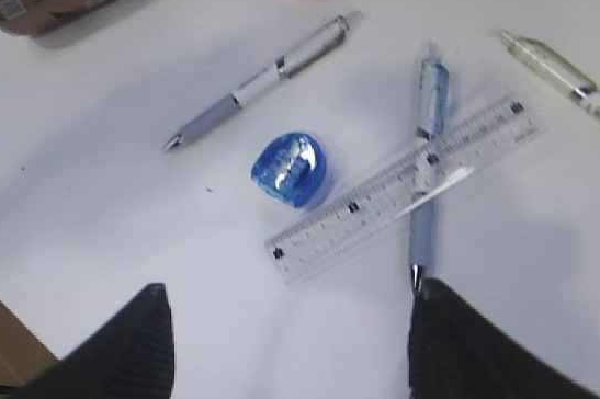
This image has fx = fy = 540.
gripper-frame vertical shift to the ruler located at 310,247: 8 cm down
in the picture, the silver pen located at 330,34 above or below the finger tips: above
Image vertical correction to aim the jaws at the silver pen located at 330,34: up
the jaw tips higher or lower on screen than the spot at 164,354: higher
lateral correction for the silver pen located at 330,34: right
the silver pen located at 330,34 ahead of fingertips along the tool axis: 24 cm
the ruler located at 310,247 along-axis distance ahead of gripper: 16 cm
